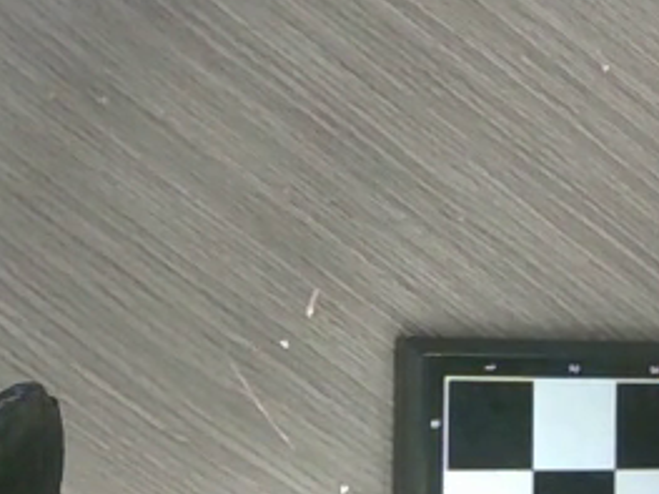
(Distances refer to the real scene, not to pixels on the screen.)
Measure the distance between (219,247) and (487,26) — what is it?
0.130m

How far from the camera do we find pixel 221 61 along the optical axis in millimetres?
388

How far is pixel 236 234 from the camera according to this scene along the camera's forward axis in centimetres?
38.3

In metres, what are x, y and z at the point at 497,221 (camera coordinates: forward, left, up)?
(0.399, -0.063, 0.009)

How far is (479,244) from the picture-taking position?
398 mm

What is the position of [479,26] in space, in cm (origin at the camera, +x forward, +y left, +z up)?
(40.5, -5.7, 8.2)

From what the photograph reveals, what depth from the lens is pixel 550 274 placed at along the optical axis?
40.1cm

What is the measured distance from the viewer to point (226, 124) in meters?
0.386

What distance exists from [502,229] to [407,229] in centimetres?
3.6

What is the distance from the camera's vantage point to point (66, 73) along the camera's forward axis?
14.91 inches

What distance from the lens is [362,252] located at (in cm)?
39.0

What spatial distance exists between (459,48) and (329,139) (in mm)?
60

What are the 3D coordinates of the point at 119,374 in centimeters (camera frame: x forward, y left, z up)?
(37.3, 7.1, -4.4)

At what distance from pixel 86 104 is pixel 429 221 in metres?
0.127

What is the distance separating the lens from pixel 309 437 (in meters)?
0.381

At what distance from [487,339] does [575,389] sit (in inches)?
1.45

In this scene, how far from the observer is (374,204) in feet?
1.287
